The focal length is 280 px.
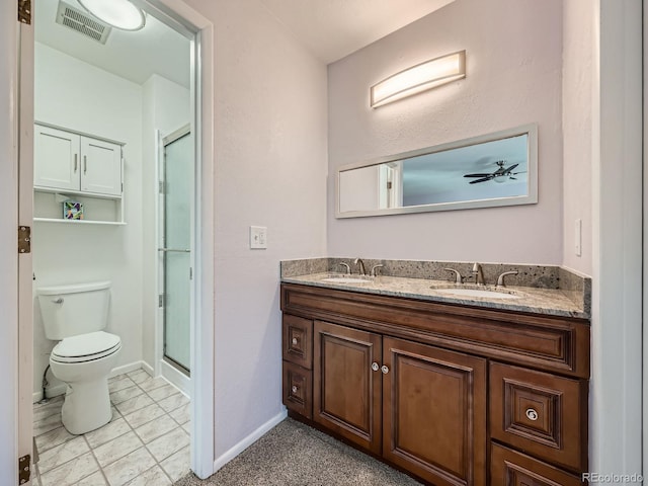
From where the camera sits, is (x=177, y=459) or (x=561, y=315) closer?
(x=561, y=315)

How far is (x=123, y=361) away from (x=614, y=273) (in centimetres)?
301

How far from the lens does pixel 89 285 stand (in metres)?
2.01

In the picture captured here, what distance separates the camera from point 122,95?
2.32 meters

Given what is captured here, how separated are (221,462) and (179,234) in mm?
1524

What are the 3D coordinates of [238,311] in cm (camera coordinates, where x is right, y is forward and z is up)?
(-45, 146, -36)

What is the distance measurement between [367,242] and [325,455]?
1.23 m

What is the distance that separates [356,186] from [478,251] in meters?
0.87

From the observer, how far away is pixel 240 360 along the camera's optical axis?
147 centimetres

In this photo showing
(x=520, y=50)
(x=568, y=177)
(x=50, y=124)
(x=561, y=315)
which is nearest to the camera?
(x=561, y=315)

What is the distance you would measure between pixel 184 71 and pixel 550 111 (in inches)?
98.9

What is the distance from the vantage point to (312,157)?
6.47 ft

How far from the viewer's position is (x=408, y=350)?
3.98 ft

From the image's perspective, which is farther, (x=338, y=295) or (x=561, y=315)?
(x=338, y=295)

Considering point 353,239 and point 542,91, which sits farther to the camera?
point 353,239

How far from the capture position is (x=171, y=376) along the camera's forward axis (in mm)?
2170

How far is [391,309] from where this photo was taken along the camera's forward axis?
126cm

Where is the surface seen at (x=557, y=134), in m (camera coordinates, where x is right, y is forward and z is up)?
(1.09, 1.30, 0.51)

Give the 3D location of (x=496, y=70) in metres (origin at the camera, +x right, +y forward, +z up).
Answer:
(0.90, 1.46, 0.90)

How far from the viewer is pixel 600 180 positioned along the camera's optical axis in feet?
2.45

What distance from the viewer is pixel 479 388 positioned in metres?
1.04

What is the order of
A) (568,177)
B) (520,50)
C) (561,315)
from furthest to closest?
1. (520,50)
2. (568,177)
3. (561,315)

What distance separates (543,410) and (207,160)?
1638 millimetres
